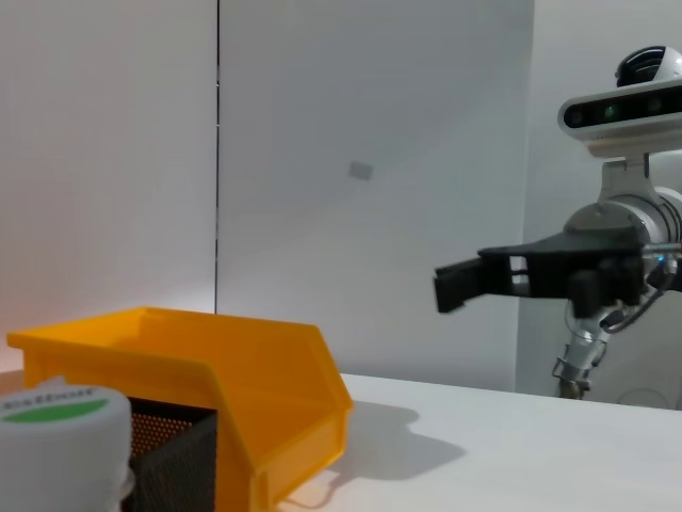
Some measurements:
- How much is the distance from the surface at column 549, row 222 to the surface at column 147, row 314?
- ~228.6 centimeters.
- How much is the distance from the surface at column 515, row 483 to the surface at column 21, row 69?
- ~52.1 centimeters.
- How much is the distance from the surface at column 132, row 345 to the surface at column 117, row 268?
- ~13.5 centimeters.
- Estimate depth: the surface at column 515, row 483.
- ~51.0 centimeters.
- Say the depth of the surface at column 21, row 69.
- ~54.5 centimeters.
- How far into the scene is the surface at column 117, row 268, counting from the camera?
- ~68.6 centimeters.
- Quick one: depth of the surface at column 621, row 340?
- ~249.2 centimeters.
